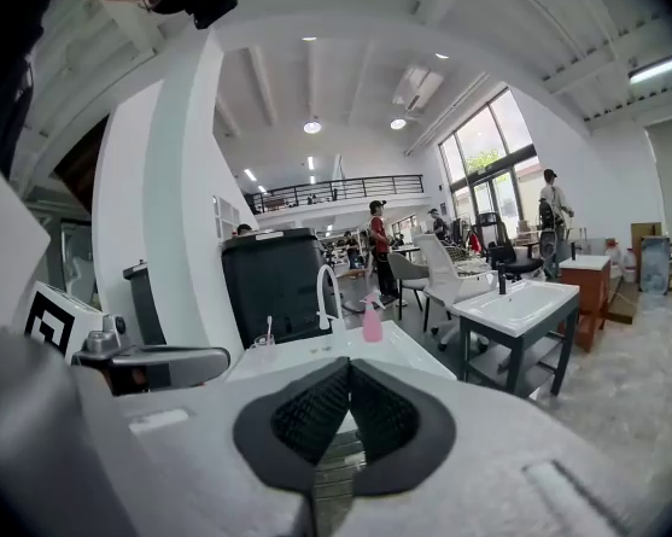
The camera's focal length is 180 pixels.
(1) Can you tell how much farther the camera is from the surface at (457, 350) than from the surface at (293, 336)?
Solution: Something like 0.7 ft.
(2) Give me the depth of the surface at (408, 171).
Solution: Depth: 20.0 ft.
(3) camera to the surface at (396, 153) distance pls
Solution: Approximately 19.7 ft.
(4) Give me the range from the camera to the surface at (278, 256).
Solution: Around 3.0 ft.
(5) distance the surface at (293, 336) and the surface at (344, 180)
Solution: Just about 20.5 ft.
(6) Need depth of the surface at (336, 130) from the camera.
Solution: It's 18.4 ft away.
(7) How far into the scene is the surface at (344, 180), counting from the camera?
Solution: Estimated at 20.0 ft.
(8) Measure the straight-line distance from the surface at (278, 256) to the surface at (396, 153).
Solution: Approximately 23.3 ft.
